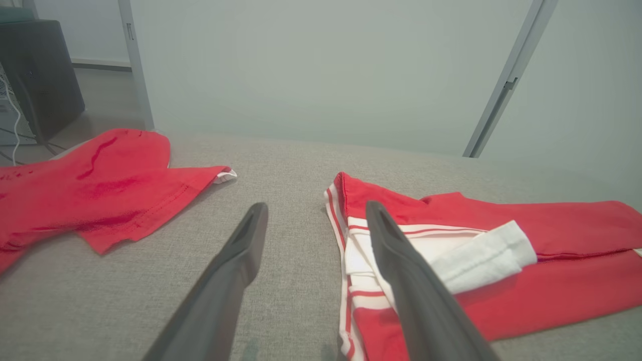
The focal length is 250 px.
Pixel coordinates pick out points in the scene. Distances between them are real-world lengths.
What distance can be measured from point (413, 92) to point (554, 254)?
1.853 feet

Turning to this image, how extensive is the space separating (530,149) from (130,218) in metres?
1.065

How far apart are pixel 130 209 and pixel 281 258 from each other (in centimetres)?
13.6

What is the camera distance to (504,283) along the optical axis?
199 millimetres

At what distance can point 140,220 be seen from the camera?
20.5cm

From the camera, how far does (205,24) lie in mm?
555

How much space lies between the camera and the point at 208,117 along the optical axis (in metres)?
0.678

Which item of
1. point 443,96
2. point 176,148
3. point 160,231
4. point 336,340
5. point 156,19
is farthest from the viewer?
point 443,96

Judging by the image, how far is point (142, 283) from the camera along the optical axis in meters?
0.172

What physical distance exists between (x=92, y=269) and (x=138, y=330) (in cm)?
6.8

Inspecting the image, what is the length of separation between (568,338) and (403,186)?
20.5 centimetres

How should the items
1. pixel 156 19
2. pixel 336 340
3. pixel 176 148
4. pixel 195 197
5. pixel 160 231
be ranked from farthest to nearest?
pixel 156 19
pixel 176 148
pixel 195 197
pixel 160 231
pixel 336 340

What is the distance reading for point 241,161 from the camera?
1.081 ft

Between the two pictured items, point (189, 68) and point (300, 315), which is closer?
point (300, 315)

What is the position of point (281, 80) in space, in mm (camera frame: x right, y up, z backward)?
(-101, 291, -637)

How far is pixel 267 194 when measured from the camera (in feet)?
0.880

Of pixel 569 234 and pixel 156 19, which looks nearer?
pixel 569 234

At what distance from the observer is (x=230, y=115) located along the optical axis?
0.680 meters

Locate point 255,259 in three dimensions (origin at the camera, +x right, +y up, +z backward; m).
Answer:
(-0.022, -0.022, -0.082)

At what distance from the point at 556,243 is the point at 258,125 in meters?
0.665

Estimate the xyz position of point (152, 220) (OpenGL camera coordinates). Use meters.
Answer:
(-0.145, -0.024, -0.209)

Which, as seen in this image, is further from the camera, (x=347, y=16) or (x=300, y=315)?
(x=347, y=16)

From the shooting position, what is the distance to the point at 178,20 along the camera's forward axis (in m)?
0.548
